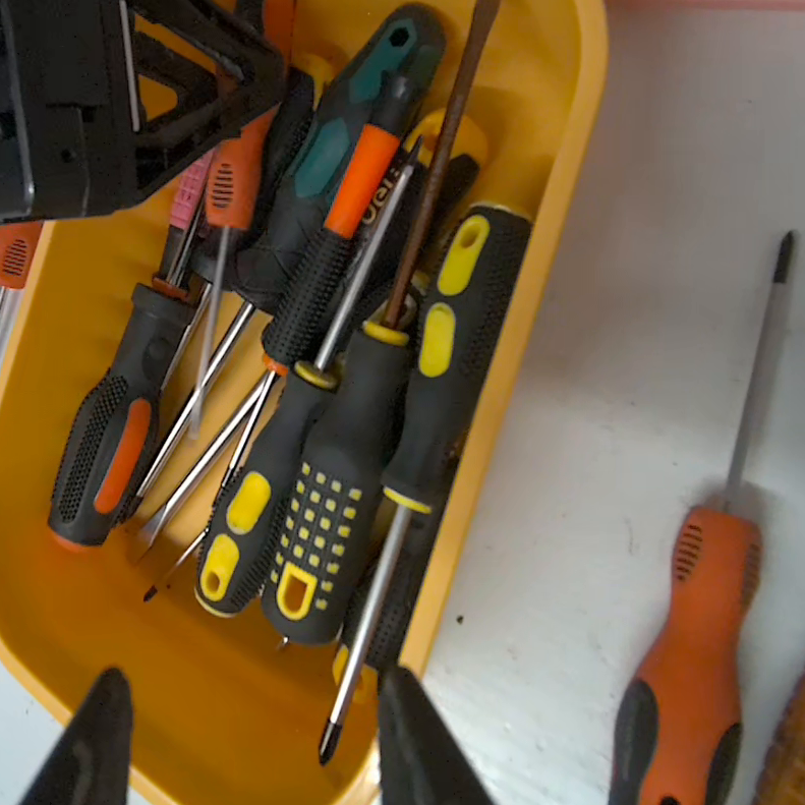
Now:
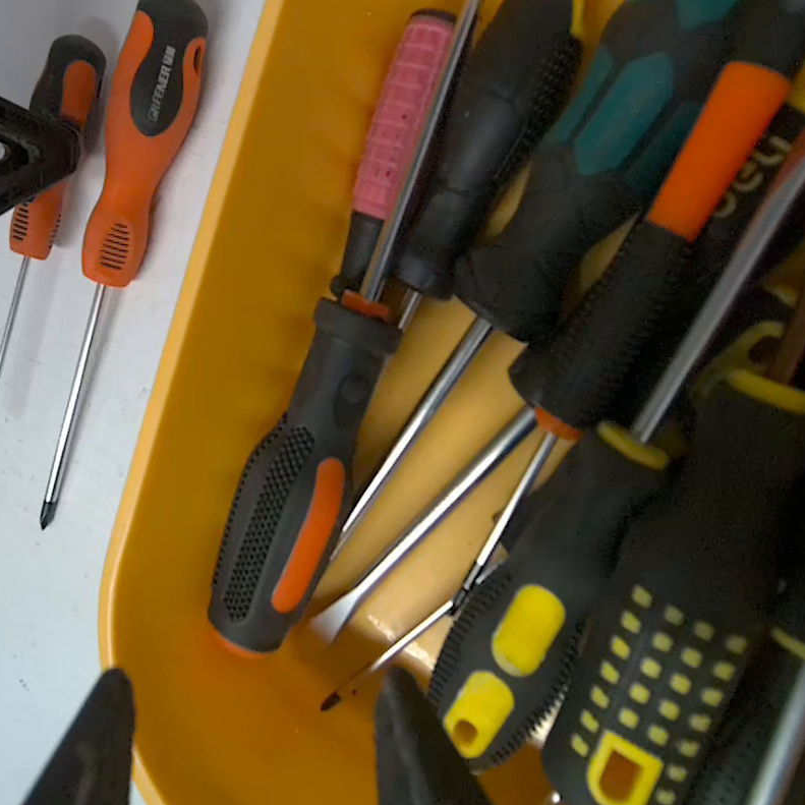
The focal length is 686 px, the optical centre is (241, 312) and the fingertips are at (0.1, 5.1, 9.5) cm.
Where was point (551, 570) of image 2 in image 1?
[264, 461]
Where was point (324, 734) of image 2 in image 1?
[133, 609]
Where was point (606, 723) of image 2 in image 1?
[287, 557]
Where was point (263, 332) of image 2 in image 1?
[95, 312]
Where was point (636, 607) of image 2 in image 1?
[302, 476]
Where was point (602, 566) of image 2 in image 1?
[294, 456]
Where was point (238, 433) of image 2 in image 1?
[73, 386]
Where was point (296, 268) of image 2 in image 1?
[125, 266]
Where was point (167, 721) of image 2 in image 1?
[16, 603]
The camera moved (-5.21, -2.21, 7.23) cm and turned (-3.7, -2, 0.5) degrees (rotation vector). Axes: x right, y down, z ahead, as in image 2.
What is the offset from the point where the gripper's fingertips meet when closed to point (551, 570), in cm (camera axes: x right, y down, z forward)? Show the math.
In image 1: (264, 461)
Lens distortion: small
Corrected for the turn = (264, 461) rotated by (3.7, 2, -0.5) degrees = (289, 415)
Disparity in x = 289 − 551 = -262 px
Pixels from centre = 289 − 241 = 48 px
Depth = (focal length × move right − pixels from centre × move ahead) / disparity = (686 × (-5.21) − 48 × 7.23) / (-262) = (-3574.06 − 347.04) / (-262) = -3921.1 / (-262) = 15.0 cm
Right of the camera ≈ 6.8 cm
Down from the camera ≈ 5.3 cm
Offset = (right, down, depth) − fingertips = (6.8, 5.3, 15.0) − (0.1, 5.1, 9.5) = (6.7, 0.2, 5.5) cm
Would closing now pinch that exact spot? no
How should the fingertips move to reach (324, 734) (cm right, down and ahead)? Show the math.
In image 1: (133, 609)
Lens distortion: small
Corrected for the turn = (133, 609) rotated by (3.7, 2, -0.5) degrees = (162, 557)
Disparity in y = 557 − 734 = -177 px
Pixels from centre = 557 − 312 = 245 px
Depth = (focal length × move down − pixels from centre × move ahead) / disparity = (686 × (-2.21) − 245 × 7.23) / (-177) = (-1516.06 − 1771.35) / (-177) = -3287.41 / (-177) = 18.6 cm
Right of the camera ≈ 2.2 cm
Down from the camera ≈ 10.7 cm
Offset = (right, down, depth) − fingertips = (2.2, 10.7, 18.6) − (0.1, 5.1, 9.5) = (2.1, 5.6, 9.1) cm
Would closing now pinch that exact spot? no
